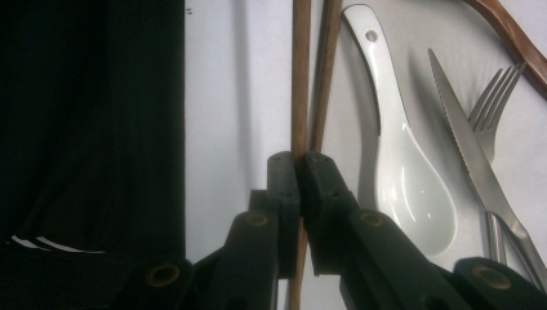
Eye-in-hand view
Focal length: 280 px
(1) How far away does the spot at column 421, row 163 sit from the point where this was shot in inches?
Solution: 5.9
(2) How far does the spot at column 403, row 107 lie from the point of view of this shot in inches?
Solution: 5.7
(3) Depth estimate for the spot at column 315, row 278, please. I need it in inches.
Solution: 6.1
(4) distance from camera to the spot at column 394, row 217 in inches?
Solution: 5.7
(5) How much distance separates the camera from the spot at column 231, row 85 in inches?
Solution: 5.5
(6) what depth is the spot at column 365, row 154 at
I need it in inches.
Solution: 6.1
